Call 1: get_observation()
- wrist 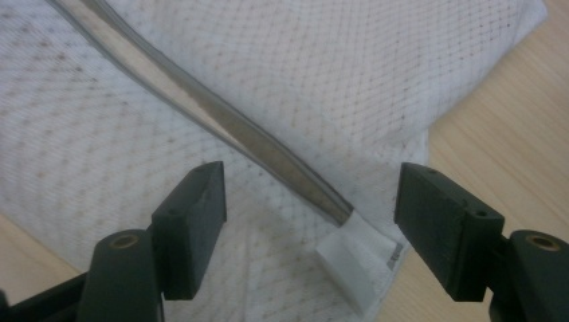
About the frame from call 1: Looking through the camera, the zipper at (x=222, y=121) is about 6.1 in away.
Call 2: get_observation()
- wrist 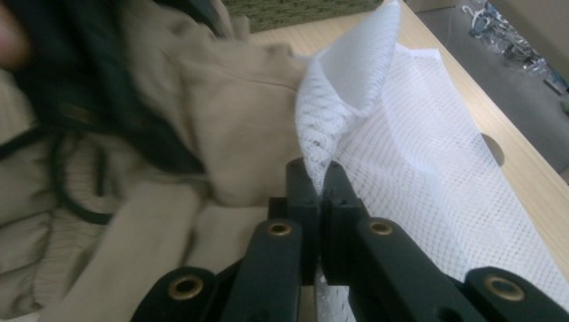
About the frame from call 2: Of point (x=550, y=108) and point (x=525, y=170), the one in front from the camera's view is point (x=525, y=170).
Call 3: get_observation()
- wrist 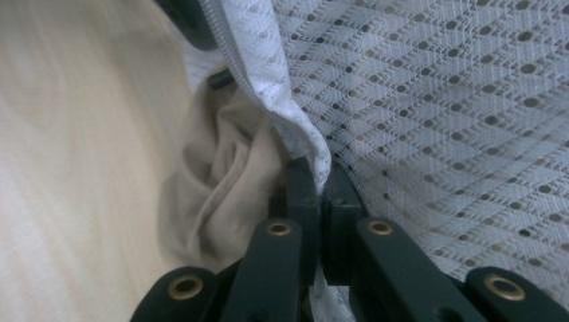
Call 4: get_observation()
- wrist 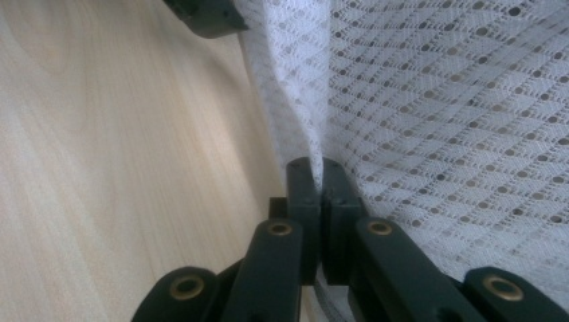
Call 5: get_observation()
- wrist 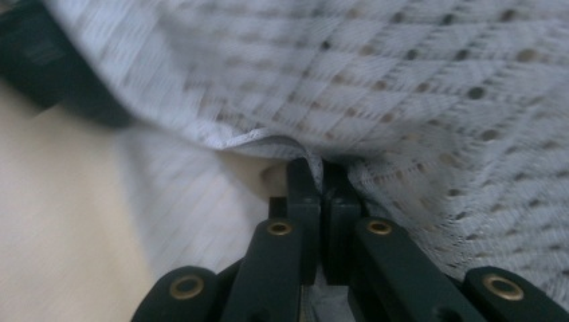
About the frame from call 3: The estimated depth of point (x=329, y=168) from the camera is 3.7 in.
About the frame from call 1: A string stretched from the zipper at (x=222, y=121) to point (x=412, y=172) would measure 3.9 in.
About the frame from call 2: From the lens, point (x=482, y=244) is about 10.9 in away.
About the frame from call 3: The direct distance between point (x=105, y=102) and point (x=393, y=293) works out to 6.6 in.
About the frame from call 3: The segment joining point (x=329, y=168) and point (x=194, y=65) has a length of 4.3 in.
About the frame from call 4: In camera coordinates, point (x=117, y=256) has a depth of 4.8 in.
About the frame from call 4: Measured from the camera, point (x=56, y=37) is 5.5 in away.
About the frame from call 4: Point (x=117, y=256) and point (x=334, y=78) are 4.5 in apart.
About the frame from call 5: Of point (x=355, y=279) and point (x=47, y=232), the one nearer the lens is point (x=355, y=279).
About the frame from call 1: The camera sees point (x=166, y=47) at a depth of 5.9 in.
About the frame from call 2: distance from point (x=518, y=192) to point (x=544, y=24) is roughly 58.8 in
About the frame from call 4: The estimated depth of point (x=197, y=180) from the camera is 5.2 in.
